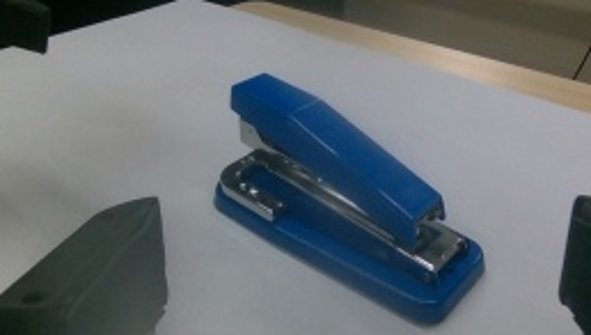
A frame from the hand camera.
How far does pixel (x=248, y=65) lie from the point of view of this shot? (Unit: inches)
Depth: 16.5 in.
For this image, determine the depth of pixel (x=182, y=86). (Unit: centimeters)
Its depth is about 38.8 cm.
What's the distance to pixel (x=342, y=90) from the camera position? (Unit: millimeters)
370 mm.
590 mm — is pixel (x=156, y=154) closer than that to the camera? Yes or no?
yes
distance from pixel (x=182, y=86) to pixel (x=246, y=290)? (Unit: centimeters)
My estimate is 22.2 cm.
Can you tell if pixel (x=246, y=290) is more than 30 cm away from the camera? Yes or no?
no
